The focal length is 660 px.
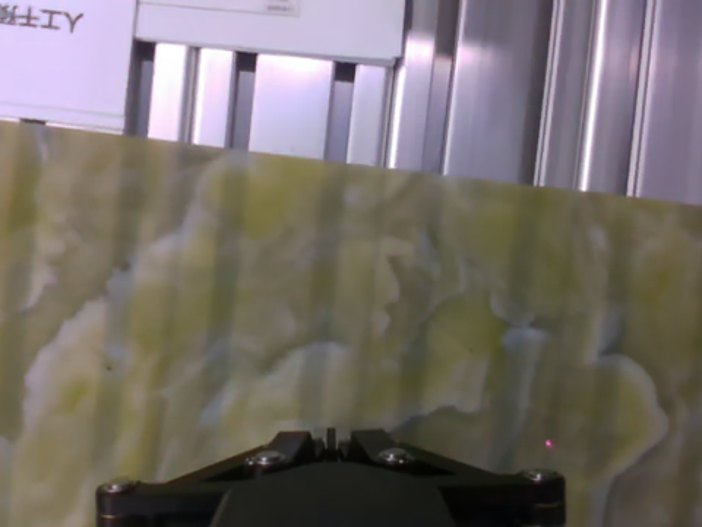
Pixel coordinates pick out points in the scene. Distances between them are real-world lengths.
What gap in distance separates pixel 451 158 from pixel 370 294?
6.4cm

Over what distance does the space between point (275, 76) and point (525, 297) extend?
0.135 metres

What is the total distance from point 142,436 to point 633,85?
24.5cm

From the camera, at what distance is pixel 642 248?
0.273 metres

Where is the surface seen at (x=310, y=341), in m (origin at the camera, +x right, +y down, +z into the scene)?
(-0.016, 0.032, 0.268)

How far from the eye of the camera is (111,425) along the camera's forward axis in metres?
0.265

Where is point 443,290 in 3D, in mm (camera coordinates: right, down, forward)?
(38, 11, 270)

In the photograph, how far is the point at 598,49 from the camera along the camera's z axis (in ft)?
0.888

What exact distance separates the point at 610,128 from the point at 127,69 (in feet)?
0.641

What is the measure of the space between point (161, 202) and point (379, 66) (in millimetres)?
103

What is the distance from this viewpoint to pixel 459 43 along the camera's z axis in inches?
10.54

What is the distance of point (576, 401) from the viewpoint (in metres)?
0.275

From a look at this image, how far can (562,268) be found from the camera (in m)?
0.272

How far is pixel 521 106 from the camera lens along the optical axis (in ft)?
0.885

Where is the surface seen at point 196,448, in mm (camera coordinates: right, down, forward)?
(-62, 75, 267)

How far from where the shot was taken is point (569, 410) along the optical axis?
27.5 cm

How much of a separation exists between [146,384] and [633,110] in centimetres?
22.7

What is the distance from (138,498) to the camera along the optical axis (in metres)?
0.111
